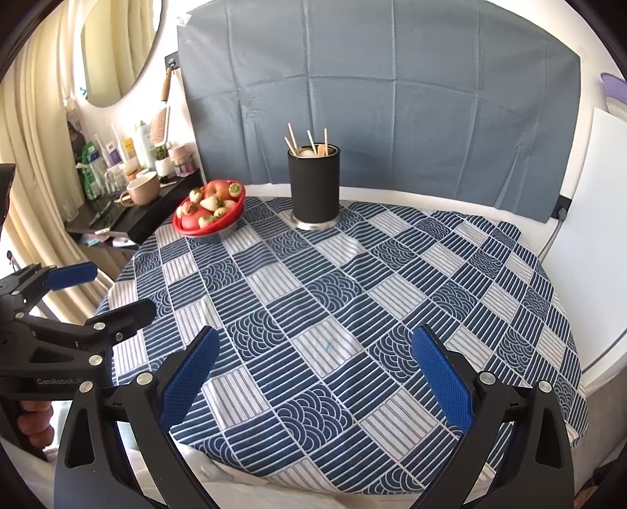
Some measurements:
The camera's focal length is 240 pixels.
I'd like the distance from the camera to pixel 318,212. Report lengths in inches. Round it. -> 20
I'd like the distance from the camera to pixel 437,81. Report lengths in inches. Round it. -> 15
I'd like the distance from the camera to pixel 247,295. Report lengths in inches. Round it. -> 16
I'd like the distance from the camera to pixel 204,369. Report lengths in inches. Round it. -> 4
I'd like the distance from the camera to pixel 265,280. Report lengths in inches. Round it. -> 16
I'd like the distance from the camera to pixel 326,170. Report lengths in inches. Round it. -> 17
